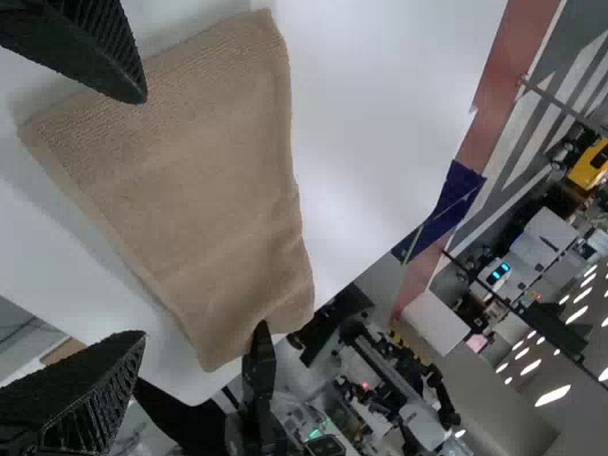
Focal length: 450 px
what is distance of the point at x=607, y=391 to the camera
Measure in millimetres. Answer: Close to 5083 millimetres.
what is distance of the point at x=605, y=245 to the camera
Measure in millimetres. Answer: Close to 8994 millimetres.
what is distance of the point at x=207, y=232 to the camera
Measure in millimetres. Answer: Close to 408 millimetres.
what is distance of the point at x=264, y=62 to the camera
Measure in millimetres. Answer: Close to 315 millimetres.
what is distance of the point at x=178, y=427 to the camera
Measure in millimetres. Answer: Close to 1667 millimetres.
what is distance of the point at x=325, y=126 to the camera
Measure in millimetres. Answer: Close to 455 millimetres.
